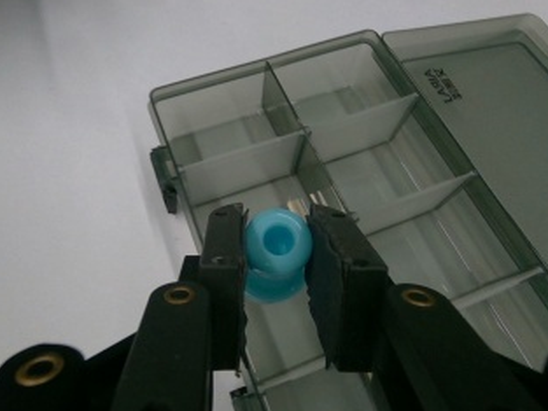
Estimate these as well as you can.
Is the camera more than 2 in away from the small blue spool near (275, 252)?
yes
Estimate, in the real 3D scene, the distance from the point at (2, 243) to the small blue spool near (275, 252).
roughly 7.0 in
I need to know: is the point at (529, 280) over 12 in from the camera?
no
What's the depth of the point at (449, 222) in this frame?
roughly 8.5 in
Depth of the point at (531, 132) from the viewer?
roughly 9.7 in
dist the point at (529, 280) to the point at (531, 132)?
roughly 4.5 in
How far does the camera sit from the point at (2, 243)?
roughly 7.4 in
Give the depth of the point at (98, 226) relative to the camera.
roughly 7.8 in
